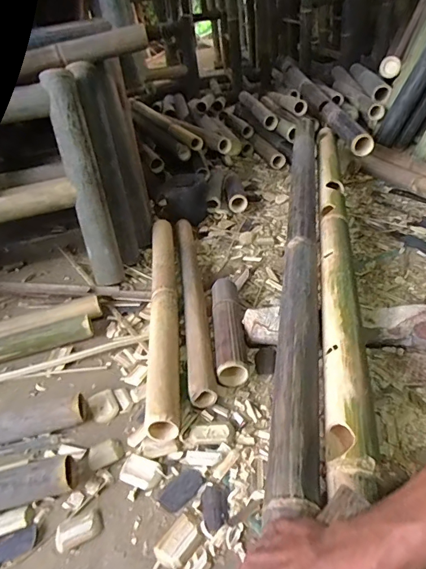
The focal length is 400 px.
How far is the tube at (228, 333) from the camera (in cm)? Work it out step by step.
Endpoints: (225, 277), (233, 388)
True span ≈ 21.7 cm
Apparent span = sqrt((233 - 225)^2 + (388 - 277)^2) = 111 px
Depth = focal length * true span / apparent span = 400 * 21.7 / 111 = 78.2 cm
